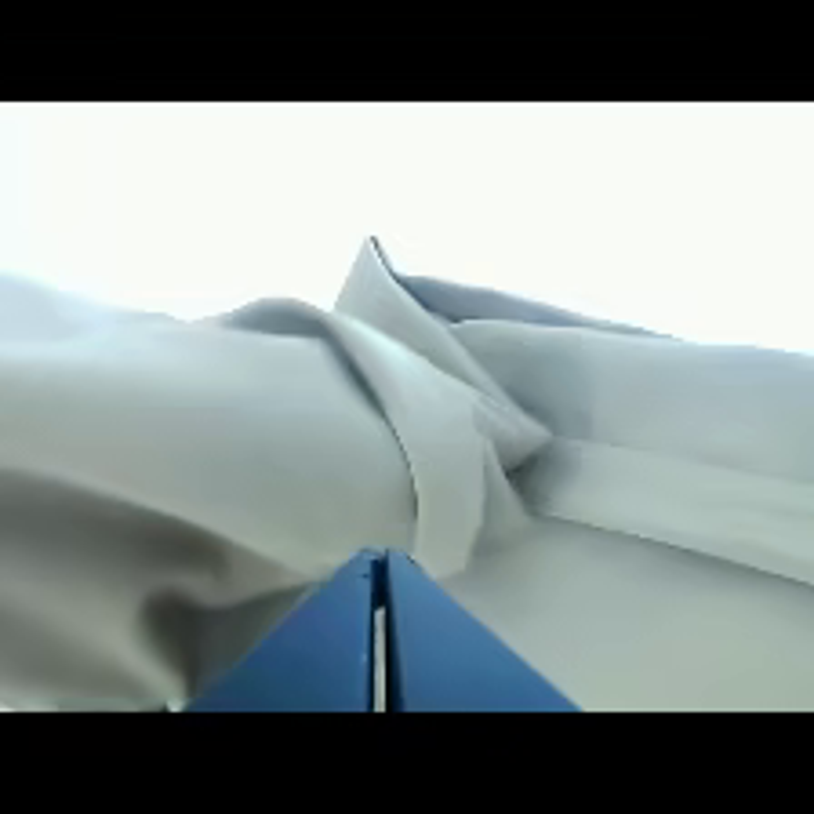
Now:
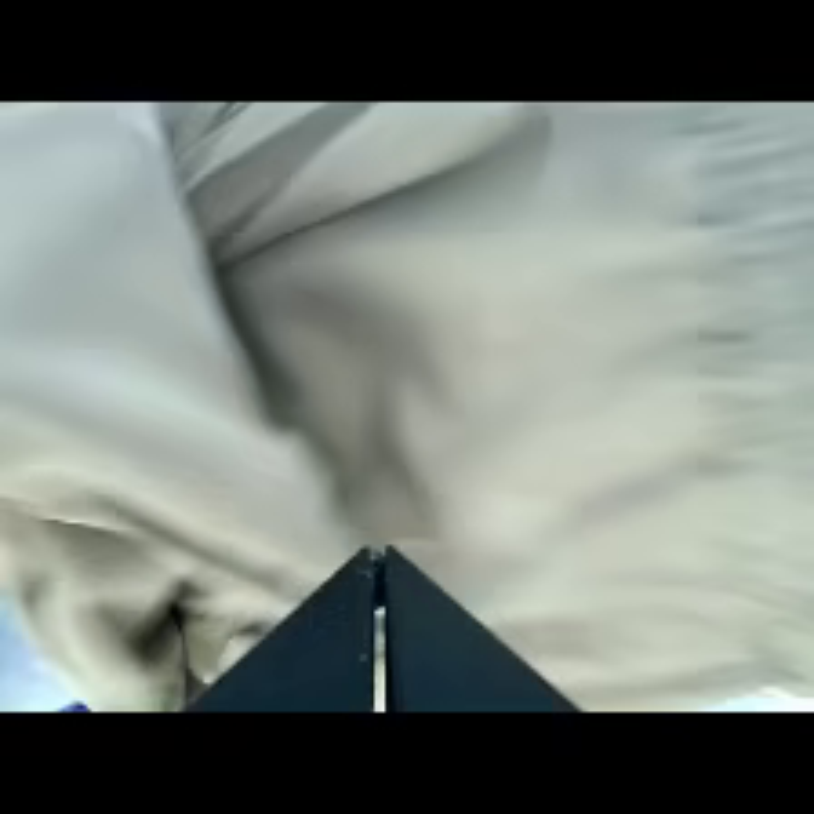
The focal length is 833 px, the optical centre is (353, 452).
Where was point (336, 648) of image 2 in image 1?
on the gripper
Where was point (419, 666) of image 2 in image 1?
on the gripper
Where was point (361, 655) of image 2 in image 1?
on the gripper
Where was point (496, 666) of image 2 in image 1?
on the gripper
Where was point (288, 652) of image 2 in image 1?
on the gripper
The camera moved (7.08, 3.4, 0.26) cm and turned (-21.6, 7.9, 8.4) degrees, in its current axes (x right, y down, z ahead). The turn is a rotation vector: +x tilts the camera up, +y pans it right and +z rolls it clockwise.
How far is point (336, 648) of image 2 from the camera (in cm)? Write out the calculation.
In image 1: it moves with the camera, so can't triangulate
Estimated depth ≈ 11.8 cm
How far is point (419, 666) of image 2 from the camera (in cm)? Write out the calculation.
In image 1: it moves with the camera, so can't triangulate
Estimated depth ≈ 11.5 cm
